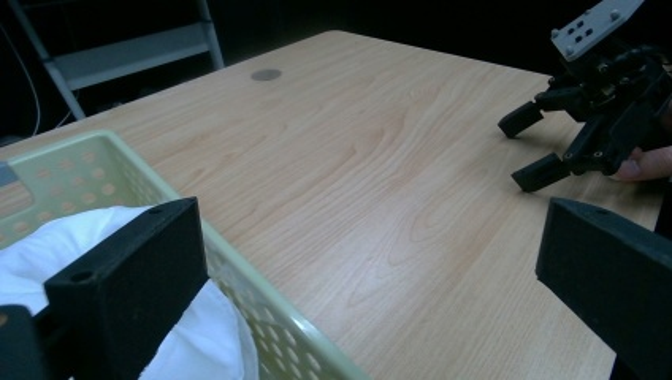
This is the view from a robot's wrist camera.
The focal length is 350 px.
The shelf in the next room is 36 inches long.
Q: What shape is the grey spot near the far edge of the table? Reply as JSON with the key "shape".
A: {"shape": "round"}
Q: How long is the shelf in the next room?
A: The shelf in the next room is 36 inches long.
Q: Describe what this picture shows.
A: A wooden table holds a light green basket with white fabric inside, while a black robotic gripper is at the upper right with a person's fingers near it.
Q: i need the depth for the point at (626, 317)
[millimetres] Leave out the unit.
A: 66
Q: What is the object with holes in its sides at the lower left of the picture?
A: It is a pale green plastic basket.
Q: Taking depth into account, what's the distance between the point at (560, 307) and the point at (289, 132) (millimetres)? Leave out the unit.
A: 315
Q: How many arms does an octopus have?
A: An octopus has eight arms.
